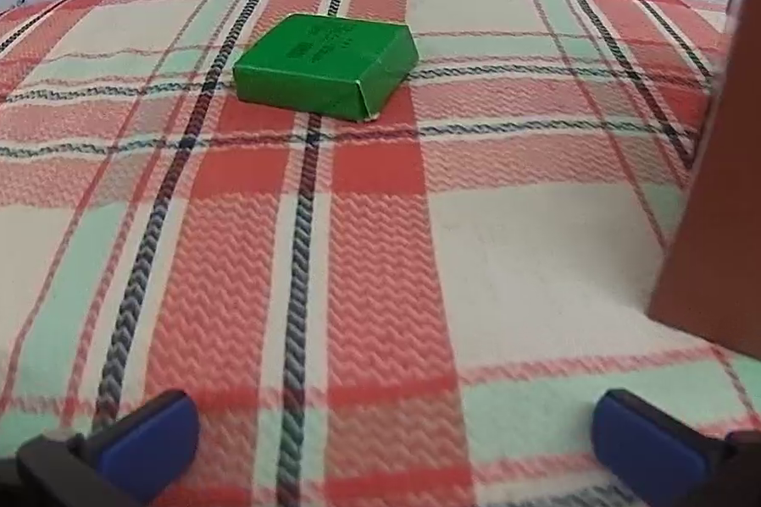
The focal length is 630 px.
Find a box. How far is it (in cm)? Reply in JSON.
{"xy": [333, 67], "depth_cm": 24.3}
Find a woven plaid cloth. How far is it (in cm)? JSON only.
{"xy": [394, 316], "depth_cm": 16.7}
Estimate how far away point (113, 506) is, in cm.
6.7
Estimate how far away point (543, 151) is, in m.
0.229
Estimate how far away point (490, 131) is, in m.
0.239
